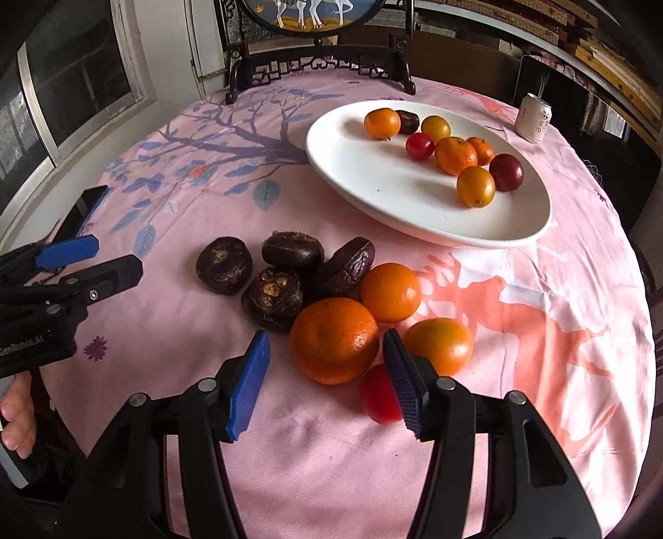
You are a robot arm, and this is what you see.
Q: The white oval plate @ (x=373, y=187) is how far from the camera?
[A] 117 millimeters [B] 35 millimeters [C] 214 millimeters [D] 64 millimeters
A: [C]
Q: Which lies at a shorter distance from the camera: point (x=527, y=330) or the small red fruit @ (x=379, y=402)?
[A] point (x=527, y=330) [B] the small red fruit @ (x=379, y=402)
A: [B]
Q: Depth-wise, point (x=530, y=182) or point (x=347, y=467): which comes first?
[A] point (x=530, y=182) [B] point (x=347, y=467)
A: [B]
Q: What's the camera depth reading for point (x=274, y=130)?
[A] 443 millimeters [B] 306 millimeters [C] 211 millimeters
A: [B]
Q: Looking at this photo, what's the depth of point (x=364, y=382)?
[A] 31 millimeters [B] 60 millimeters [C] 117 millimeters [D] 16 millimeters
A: [C]
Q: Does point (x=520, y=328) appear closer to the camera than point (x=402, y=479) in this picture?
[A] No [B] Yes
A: [A]
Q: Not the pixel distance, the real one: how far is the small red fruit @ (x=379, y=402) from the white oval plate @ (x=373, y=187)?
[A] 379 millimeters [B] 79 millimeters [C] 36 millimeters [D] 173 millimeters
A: [D]
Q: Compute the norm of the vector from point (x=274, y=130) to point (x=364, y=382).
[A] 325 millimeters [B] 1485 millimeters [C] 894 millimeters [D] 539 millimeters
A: [A]
